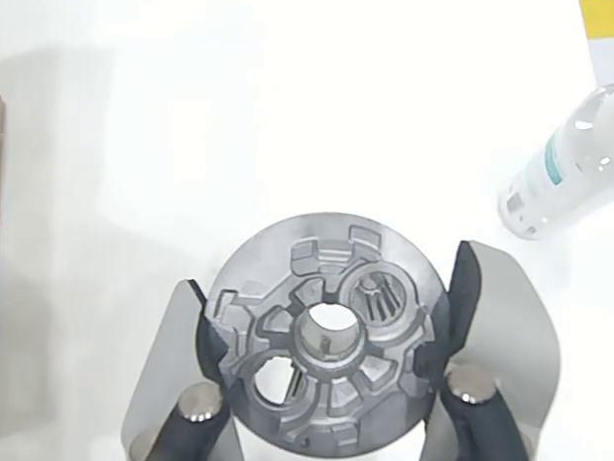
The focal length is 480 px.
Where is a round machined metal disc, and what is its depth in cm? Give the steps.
Position in the image: (287, 304)
Edge pixels: (304, 215), (361, 454)
Size in the image = √((361 − 304)² + (454 − 215)²) = 246 px
Actual size ≈ 5.3 cm
Distance = focal length × actual size ÷ size in the image = 480 × 5.3 ÷ 246 = 10.3 cm
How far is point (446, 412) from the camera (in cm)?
8.1
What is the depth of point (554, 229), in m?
0.25
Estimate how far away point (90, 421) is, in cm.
26.4
